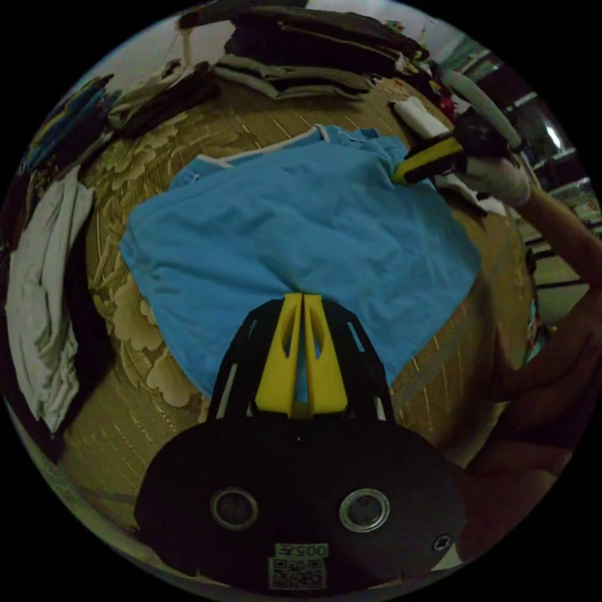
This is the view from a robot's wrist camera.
(1) Distance from camera: which is greater, the spot at (198, 403) or the spot at (444, 343)?
Solution: The spot at (444, 343)
(2) distance from camera to the spot at (231, 153) in mm? No need to be exact. Say it as you would aloud.
Solution: One hundred sixty-nine millimetres
(3) Tell which is farther away: the spot at (209, 212) or the spot at (429, 244).
Solution: The spot at (429, 244)
(4) Depth difference? the spot at (382, 250) vs. the spot at (224, 204). I need it in mm. No need to be exact. Say it as you would aloud.
Solution: Forty-four millimetres
